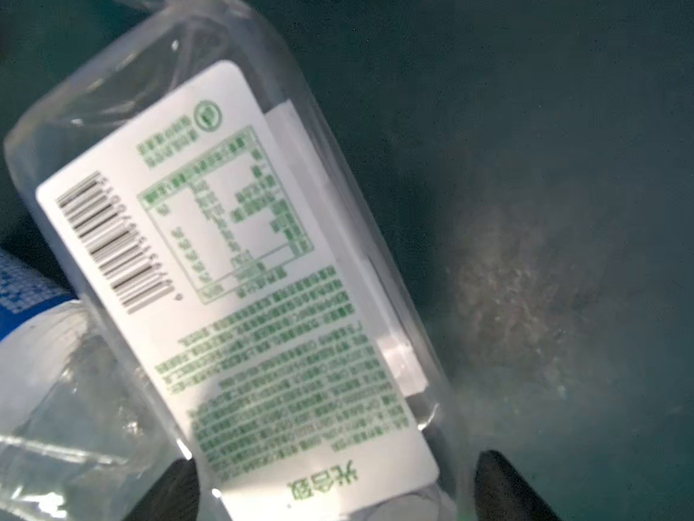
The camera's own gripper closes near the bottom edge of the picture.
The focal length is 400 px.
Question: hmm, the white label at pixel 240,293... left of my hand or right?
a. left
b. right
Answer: a

